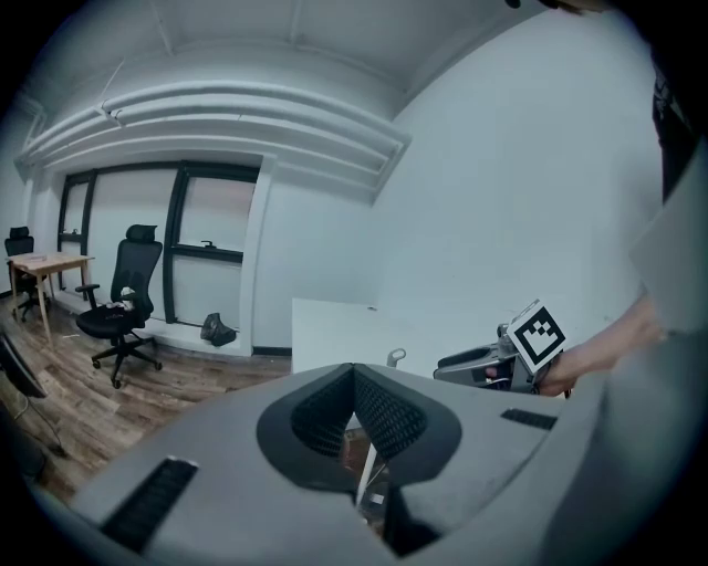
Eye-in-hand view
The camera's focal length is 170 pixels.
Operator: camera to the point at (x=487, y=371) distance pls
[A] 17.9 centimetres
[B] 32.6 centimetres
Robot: A
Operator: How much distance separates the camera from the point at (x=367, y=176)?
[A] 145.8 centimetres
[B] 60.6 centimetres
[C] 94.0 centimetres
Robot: A
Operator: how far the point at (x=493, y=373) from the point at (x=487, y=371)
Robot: 1.0 centimetres.
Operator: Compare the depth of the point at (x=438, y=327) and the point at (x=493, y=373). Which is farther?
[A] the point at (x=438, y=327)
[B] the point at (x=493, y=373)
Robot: A
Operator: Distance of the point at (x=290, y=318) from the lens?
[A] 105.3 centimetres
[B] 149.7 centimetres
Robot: B
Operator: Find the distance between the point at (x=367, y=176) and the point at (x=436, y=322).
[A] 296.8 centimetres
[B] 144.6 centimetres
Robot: B
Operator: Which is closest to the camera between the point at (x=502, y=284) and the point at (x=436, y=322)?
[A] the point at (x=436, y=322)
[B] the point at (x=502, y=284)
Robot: B
